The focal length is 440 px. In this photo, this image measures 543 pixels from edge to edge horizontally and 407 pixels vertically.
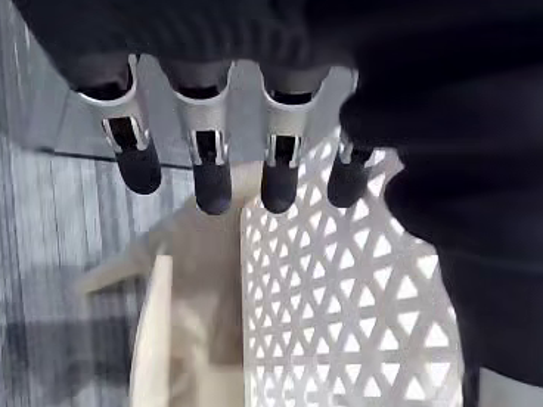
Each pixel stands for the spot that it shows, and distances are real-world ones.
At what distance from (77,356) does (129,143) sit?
0.495m

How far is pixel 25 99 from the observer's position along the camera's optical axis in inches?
23.77

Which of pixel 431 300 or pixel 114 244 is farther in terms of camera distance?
pixel 114 244

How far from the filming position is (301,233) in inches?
7.99

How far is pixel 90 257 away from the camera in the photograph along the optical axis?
58.7 cm

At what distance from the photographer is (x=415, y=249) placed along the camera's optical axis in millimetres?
146

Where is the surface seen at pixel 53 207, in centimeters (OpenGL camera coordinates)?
(-27.2, -0.8, -58.4)

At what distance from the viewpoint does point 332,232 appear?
0.606ft

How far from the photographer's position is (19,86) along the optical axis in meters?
0.605

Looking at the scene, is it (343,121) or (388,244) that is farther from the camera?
(388,244)

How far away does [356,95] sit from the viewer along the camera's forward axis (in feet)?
0.219

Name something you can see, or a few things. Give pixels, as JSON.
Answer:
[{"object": "chair seat", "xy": [186, 388]}]

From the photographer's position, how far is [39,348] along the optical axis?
21.13 inches

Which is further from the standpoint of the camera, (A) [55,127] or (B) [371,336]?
(A) [55,127]

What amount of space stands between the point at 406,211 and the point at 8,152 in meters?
0.622

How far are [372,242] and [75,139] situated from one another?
0.536m

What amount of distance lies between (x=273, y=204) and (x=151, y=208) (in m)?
0.476

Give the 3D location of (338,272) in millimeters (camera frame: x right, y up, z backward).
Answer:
(27, -28, -178)
